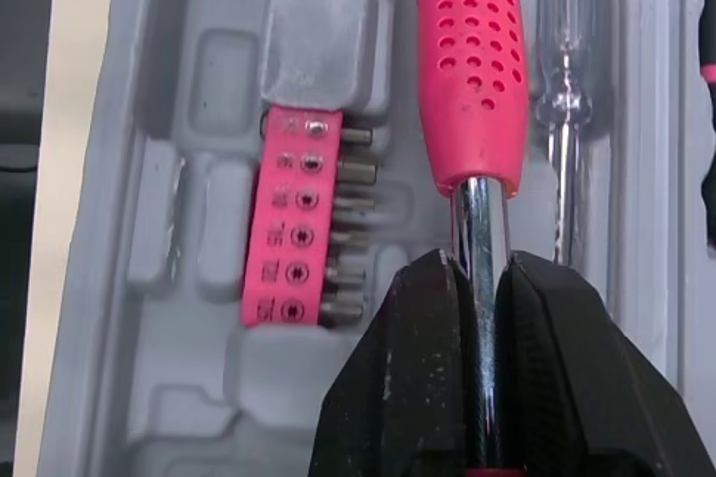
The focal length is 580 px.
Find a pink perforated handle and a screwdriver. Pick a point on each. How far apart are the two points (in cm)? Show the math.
Pink perforated handle: pixel (474, 74), depth ≈ 10.7 cm
Screwdriver: pixel (563, 108), depth ≈ 13.7 cm
Difference across the image ≈ 2.3 cm
Depth difference = 13.7 - 10.7 = 3.0 cm
Total distance = sqrt(difference across the image^2 + depth difference^2) = sqrt(2.3^2 + 3.0^2) = 3.8 cm
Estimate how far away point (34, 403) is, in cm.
12.9
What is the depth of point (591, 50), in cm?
14.0
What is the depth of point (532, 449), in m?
0.07
